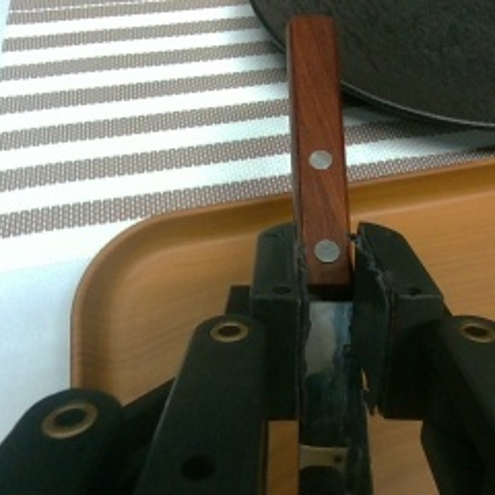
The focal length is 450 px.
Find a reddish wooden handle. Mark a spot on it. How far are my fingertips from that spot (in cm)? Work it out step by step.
Where the fingertips would meet: pixel (322, 277), depth: about 11.4 cm
Reddish wooden handle: pixel (312, 56), depth: about 11.7 cm
Forward = object depth - fingertip depth = 11.7 - 11.4 = 0.3 cm
Right of the fingertips: about -0.2 cm
Down from the fingertips: about -5.8 cm
Distance = sqrt(forward^2 + right^2 + down^2) = sqrt(0.3^2 + (-0.2)^2 + (-5.8)^2) = 5.8 cm
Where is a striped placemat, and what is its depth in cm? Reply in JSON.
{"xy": [137, 135], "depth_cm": 19.2}
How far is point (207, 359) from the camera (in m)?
0.065
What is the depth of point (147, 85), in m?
0.208
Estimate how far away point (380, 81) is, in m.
0.191
